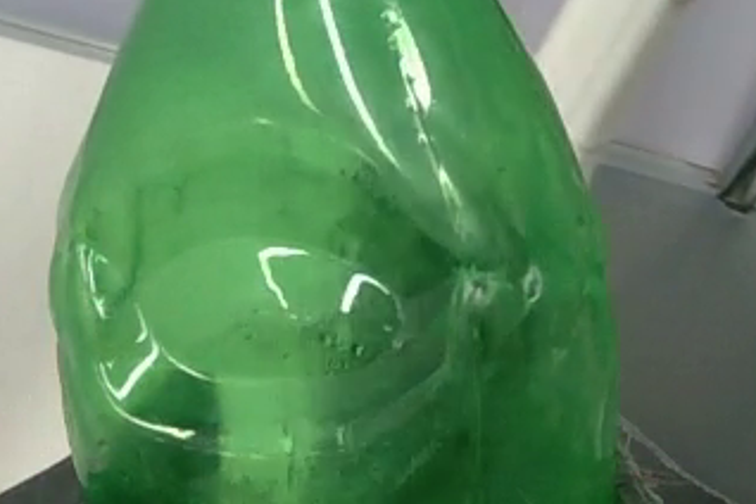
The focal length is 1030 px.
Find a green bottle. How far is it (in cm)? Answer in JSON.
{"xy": [336, 315], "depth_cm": 8.3}
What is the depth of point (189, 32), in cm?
8.5
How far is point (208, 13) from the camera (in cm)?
8.4
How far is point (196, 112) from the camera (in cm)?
8.3
